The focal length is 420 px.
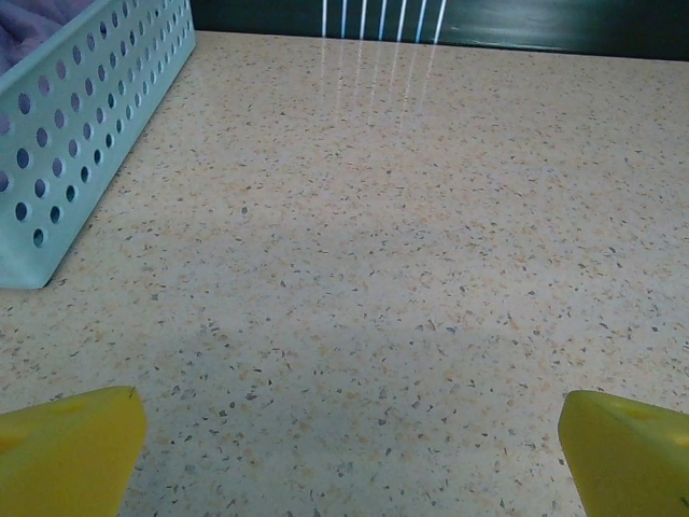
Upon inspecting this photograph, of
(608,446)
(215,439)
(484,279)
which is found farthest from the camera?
(484,279)

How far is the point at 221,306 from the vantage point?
0.195m

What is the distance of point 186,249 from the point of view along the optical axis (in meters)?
0.216

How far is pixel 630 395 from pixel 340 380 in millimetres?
125

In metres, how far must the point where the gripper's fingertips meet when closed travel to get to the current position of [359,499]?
0.074

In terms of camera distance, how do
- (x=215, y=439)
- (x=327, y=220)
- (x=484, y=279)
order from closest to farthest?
1. (x=215, y=439)
2. (x=484, y=279)
3. (x=327, y=220)

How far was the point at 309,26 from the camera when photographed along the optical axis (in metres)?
0.400

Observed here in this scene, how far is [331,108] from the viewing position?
31.6 centimetres

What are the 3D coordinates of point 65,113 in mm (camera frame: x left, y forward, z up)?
(126, 187, 65)

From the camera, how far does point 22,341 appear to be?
0.578 ft

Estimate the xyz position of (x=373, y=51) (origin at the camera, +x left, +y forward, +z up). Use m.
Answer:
(-0.027, 0.387, 0.192)

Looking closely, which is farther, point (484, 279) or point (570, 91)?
point (570, 91)

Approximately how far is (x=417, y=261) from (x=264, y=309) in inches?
3.27

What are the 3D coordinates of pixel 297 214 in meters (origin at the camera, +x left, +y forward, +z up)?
(0.026, 0.238, 0.024)

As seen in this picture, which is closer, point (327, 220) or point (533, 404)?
point (533, 404)

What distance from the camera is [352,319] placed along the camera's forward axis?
19.5 centimetres

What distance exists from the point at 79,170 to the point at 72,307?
2.65 inches

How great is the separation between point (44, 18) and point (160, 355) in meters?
0.224

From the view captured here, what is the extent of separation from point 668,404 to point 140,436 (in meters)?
0.206

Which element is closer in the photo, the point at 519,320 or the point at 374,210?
the point at 519,320

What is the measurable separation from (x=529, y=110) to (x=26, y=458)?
0.368 meters

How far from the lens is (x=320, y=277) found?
0.210 metres

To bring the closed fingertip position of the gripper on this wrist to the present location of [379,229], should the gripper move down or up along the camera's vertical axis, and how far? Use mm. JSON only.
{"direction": "up", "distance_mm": 50}

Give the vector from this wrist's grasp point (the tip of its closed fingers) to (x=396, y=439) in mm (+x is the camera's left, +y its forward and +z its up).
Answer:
(-19, 68, -36)

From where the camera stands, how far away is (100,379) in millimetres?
168

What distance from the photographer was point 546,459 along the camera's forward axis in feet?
0.524

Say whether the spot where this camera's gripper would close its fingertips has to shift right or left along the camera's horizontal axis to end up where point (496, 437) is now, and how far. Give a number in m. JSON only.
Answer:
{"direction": "right", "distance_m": 0.059}
